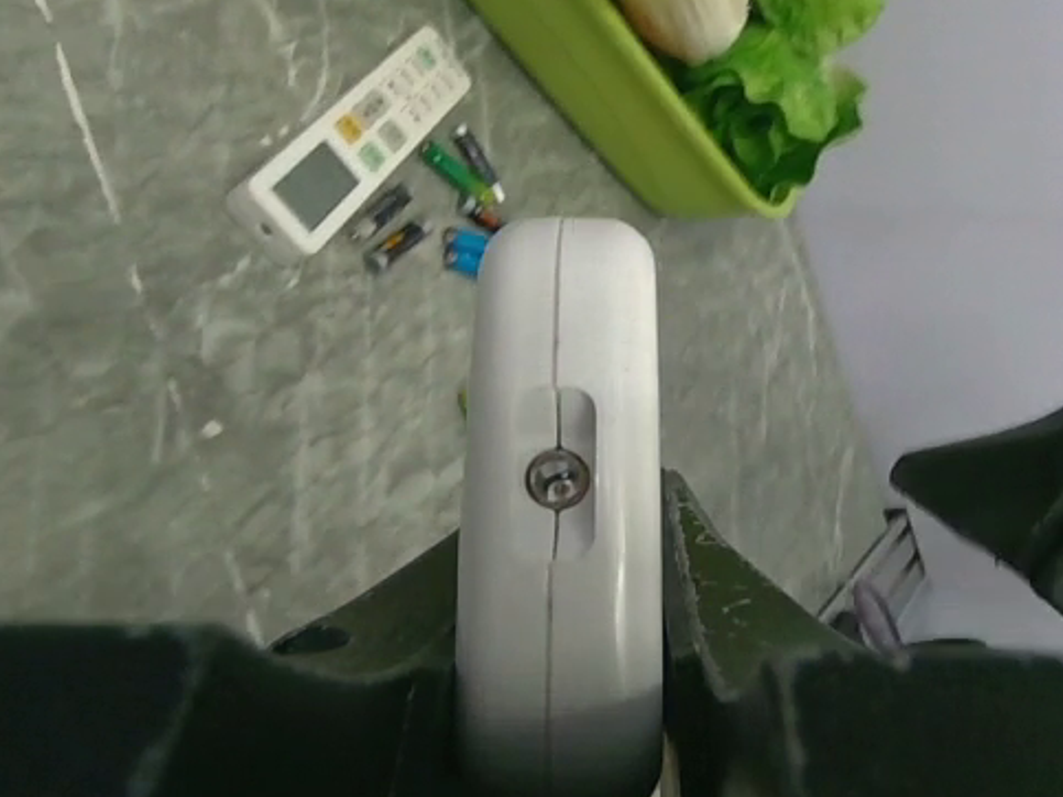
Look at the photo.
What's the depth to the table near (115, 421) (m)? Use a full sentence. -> The distance between the lens and the table near (115, 421) is 0.277 meters.
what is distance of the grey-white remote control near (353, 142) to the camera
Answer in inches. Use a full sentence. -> The grey-white remote control near (353, 142) appears at a camera distance of 14.1 inches.
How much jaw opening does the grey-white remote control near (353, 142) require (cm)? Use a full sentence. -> Side to side, the width of the grey-white remote control near (353, 142) is about 3.5 centimeters.
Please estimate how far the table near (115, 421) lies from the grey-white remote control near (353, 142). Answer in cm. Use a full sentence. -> The segment joining the table near (115, 421) and the grey-white remote control near (353, 142) has a length of 14.8 centimeters.
